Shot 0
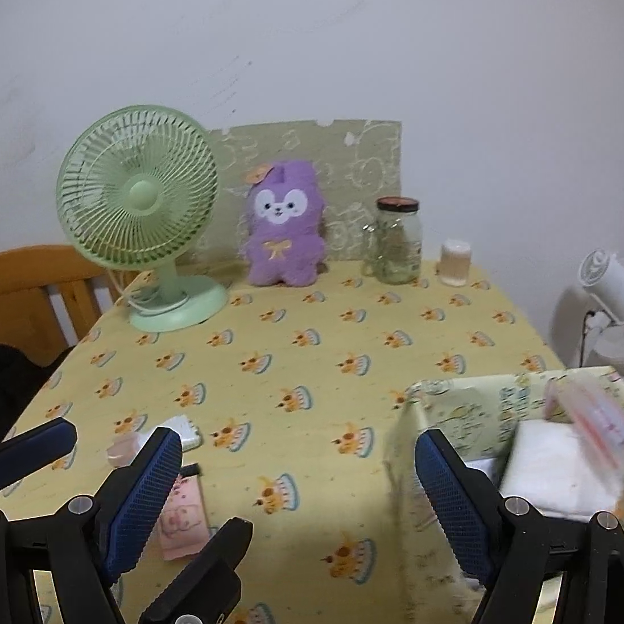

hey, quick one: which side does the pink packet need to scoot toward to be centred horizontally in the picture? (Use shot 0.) Right
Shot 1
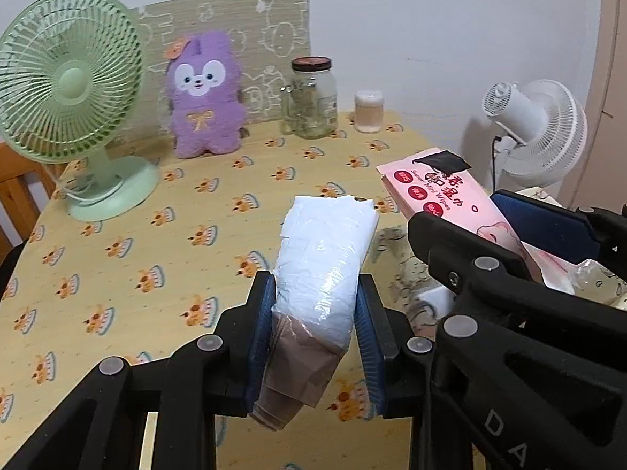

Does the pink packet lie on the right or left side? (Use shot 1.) Right
